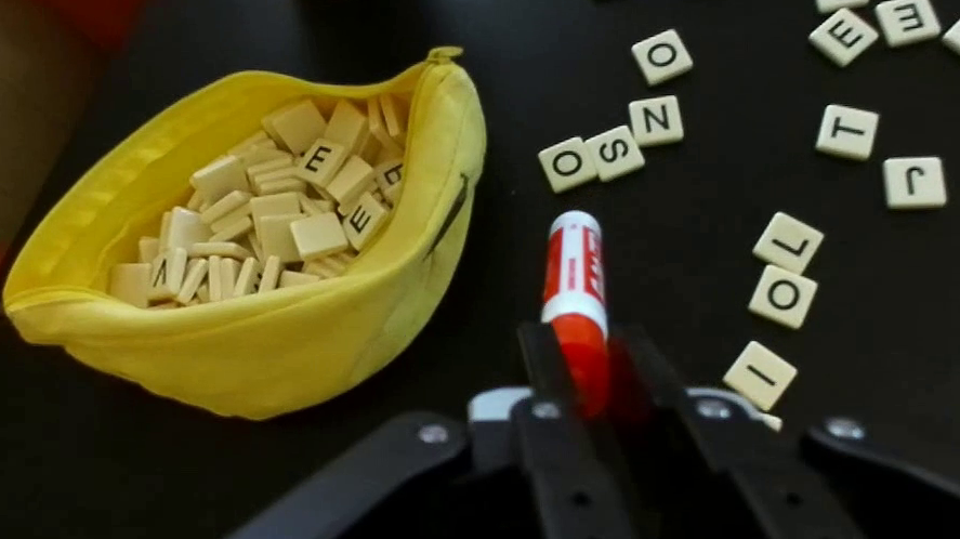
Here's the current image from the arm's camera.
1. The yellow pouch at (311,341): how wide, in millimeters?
It's about 171 mm across.
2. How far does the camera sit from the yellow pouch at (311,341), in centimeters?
28.0 cm, roughly.
